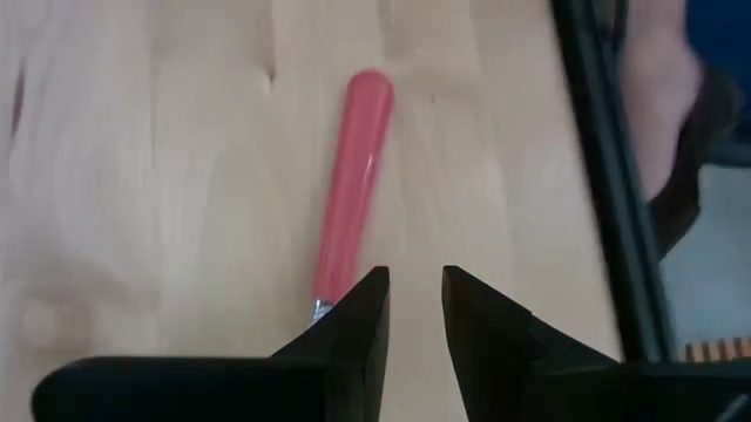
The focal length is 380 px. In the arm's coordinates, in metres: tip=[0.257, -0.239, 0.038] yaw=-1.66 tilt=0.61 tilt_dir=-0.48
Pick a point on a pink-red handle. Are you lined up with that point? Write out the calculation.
Pink-red handle: pixel (351, 186)
Going straight down, the gripper lands at: (373, 285)
Gap right in the picture ≈ -0.012 m
Gap up in the picture ≈ 0.039 m
Picture right, in the arm's axes = (cos(yaw), sin(yaw)) = (cos(-1.66), sin(-1.66)) = (-0.089, -0.996)
Picture up, in the arm's axes = (-sin(yaw), cos(yaw)) = (0.996, -0.089)
Move = gap right × picture right + gap up × picture up = -0.012 × (-0.089, -0.996) + 0.039 × (0.996, -0.089) = (0.040, 0.008) m
New position = tip + move = (0.257, -0.239) + (0.040, 0.008) = (0.297, -0.231) m
Length of the move = √(0.040² + 0.008²) = 0.041 m
Lined up (within 0.02 m)? 0.041 ≥ 0.02, so no
